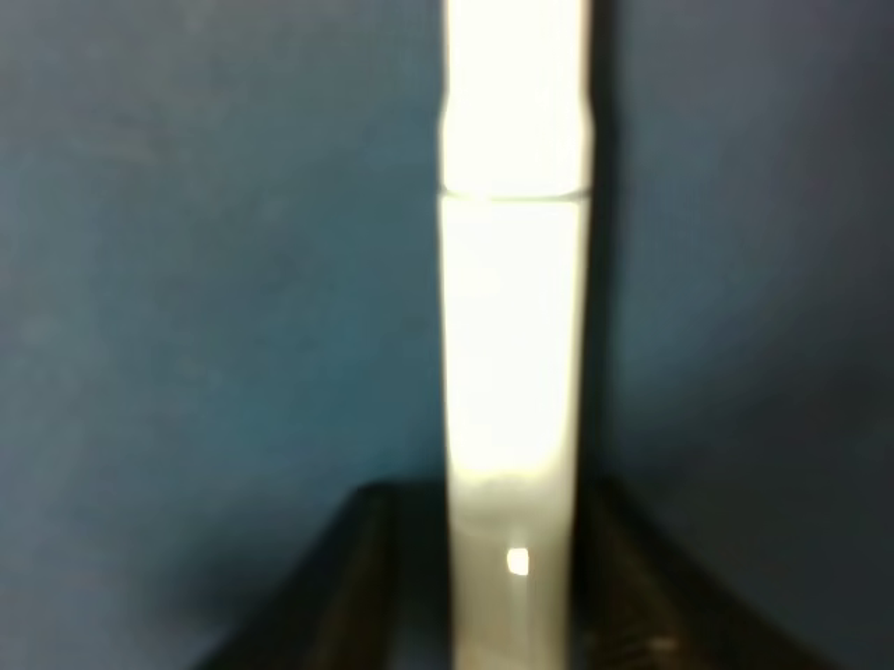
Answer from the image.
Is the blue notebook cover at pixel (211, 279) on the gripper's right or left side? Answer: Left, no doubt.
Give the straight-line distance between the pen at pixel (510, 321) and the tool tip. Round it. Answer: 5 centimeters in a straight line.
